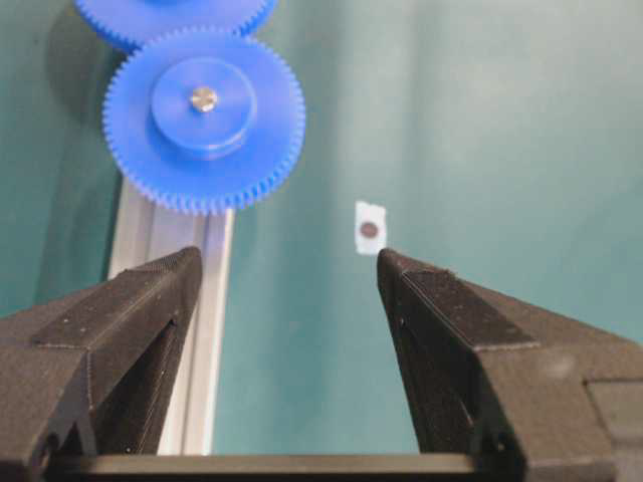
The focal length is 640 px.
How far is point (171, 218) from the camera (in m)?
0.363
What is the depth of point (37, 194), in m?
0.364
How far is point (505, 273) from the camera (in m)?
0.372
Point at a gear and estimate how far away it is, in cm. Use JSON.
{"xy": [206, 121], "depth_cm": 30.7}
